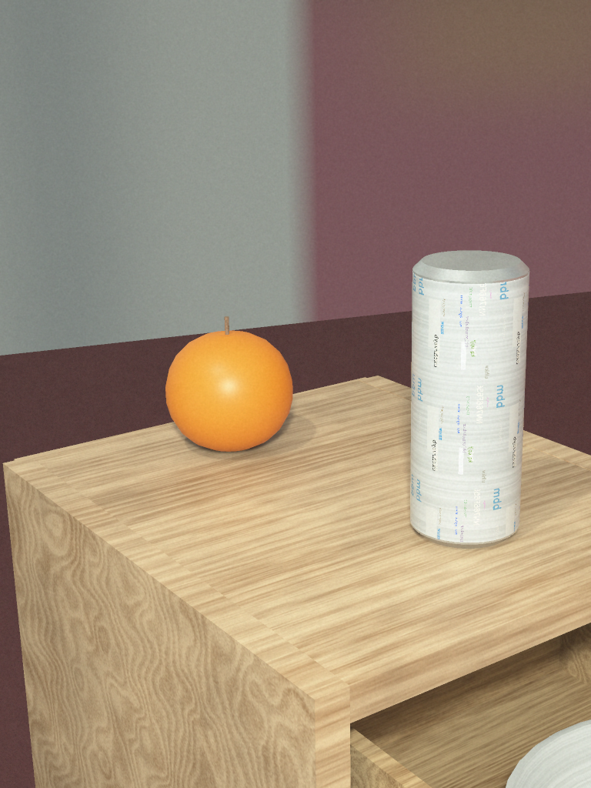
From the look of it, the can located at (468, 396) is 554 millimetres from the camera.
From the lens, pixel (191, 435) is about 696 millimetres away.
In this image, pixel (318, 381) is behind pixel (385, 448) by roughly 3968 millimetres.
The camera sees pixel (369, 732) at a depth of 622 millimetres.
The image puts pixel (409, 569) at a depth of 563 millimetres.
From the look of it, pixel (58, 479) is 674 millimetres from the camera.
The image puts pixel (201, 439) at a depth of 692 millimetres.
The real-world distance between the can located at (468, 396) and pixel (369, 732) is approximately 187 millimetres.
